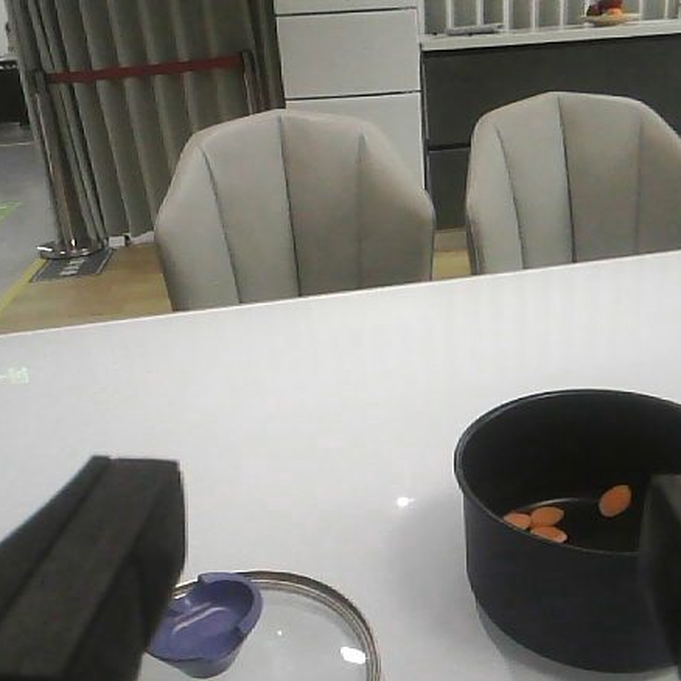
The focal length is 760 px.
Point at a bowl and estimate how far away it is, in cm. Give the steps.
Position in the image: (552, 450)
Edges: (515, 639), (652, 397)
Size in pixels = √((652 - 515)² + (639 - 397)²) = 278 px
Real size ≈ 17.4 cm
Distance from the camera = focal length · real size / size in pixels = 760 · 17.4 / 278 = 47.6 cm
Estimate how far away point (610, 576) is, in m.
0.369
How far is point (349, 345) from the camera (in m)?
0.819
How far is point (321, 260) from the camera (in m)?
1.443
